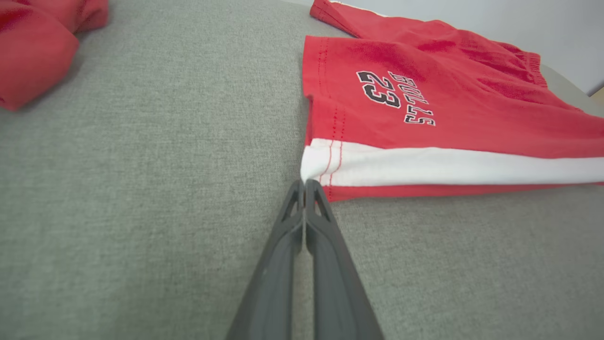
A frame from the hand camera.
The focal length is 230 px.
How far away does the garment seen at 424,94 sit from the point where this was shot? Reply in plain English.
The garment seen at 424,94 sits 184 mm from the camera.
By how much does the camera's distance to the spot at 333,96 exceed its distance to the spot at 313,196? Reply in plain English.
Depth-wise, the spot at 333,96 exceeds the spot at 313,196 by 62 mm.
Camera distance of the spot at 178,140? Reply in plain English.
From the lens, the spot at 178,140 is about 117 mm away.
